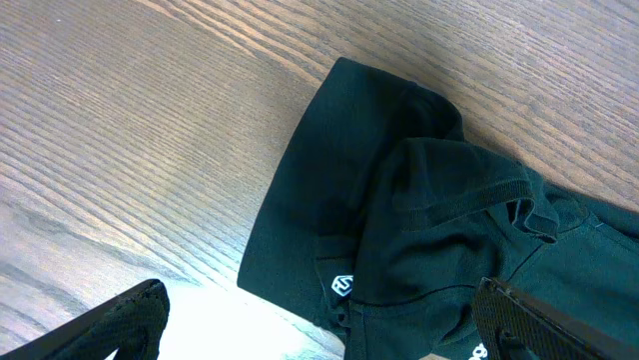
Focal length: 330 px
Distance from the claw tips to the black fabric at <360, 204> is estimated at 16.5 cm.
